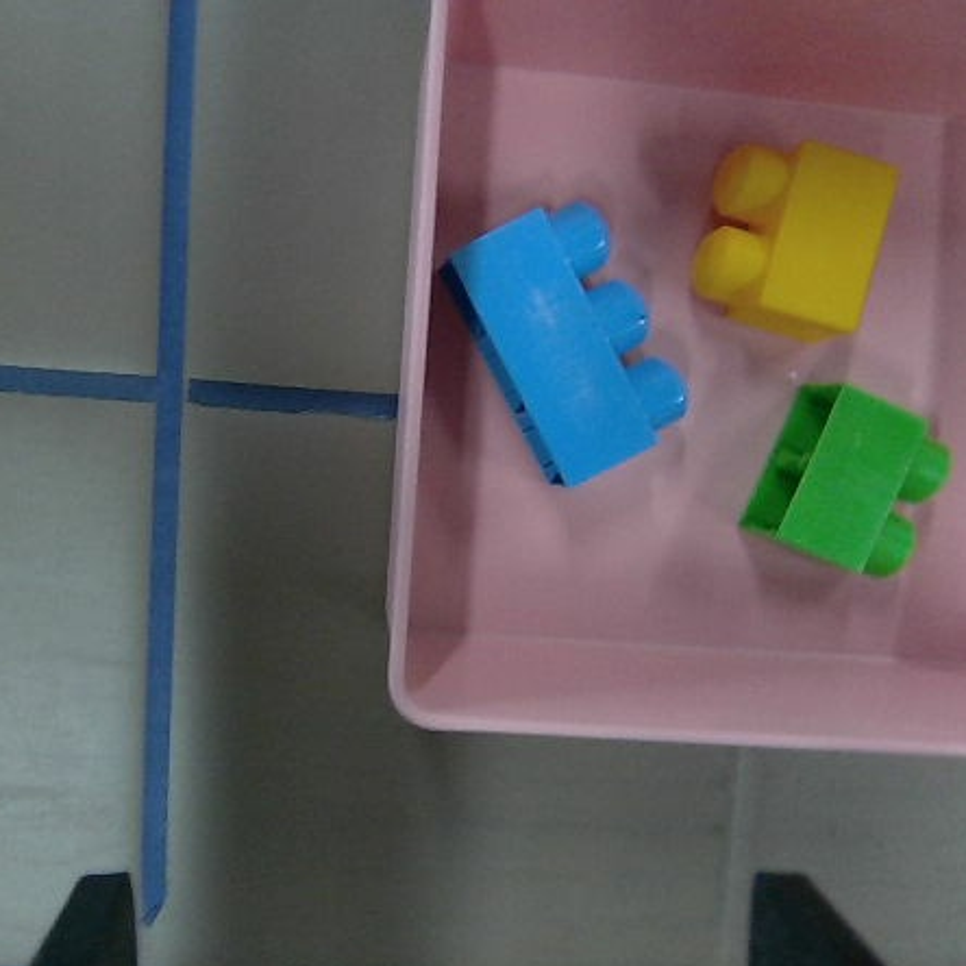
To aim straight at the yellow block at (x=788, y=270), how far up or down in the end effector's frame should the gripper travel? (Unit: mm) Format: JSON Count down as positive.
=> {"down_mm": -127}
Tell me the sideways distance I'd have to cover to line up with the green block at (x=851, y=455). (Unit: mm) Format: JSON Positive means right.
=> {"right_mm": 165}
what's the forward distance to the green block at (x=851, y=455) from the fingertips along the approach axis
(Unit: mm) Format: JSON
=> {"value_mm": 219}
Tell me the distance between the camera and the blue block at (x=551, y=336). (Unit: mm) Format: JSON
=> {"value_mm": 363}
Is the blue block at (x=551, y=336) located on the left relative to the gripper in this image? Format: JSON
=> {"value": false}
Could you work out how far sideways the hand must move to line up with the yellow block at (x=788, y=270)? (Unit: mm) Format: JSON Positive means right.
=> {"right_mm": 137}
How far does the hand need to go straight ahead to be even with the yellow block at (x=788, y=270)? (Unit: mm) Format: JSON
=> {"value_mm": 214}
